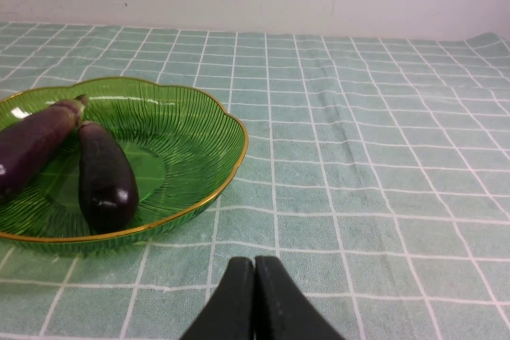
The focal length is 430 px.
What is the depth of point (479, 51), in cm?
67.8
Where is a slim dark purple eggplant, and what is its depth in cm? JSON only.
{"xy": [5, 161], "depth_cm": 32.5}
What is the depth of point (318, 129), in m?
0.46
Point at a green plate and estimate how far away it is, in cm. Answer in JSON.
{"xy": [177, 133], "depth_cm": 43.6}
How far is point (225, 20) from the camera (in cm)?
72.0
